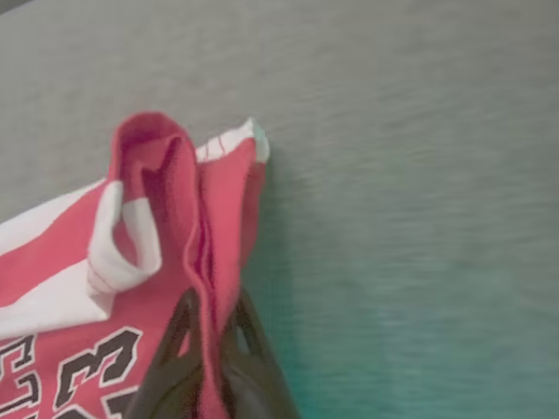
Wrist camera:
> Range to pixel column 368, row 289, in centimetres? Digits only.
11.9
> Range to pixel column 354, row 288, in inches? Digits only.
4.7
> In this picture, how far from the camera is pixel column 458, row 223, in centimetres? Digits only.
12.1
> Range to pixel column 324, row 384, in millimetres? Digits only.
113
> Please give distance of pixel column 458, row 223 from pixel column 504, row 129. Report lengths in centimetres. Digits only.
2.9
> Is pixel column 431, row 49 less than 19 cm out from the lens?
Yes.
